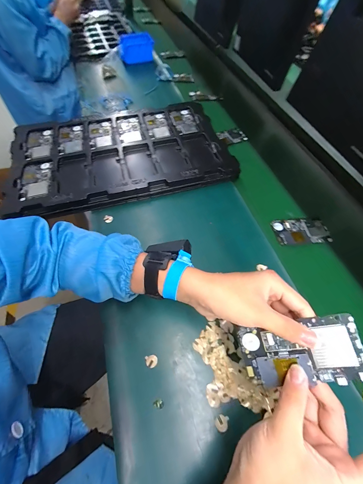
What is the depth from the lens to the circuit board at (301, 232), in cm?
48.7
